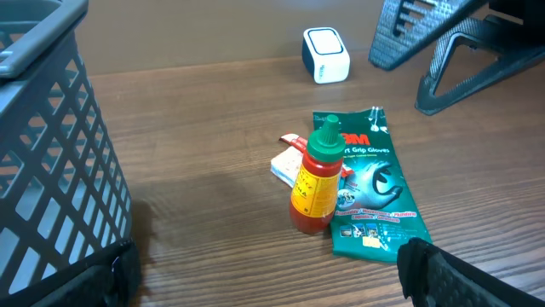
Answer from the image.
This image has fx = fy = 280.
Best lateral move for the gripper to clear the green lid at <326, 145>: left.
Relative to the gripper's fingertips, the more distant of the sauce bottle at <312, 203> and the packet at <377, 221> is the packet.
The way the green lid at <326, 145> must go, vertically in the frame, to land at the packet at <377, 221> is down.
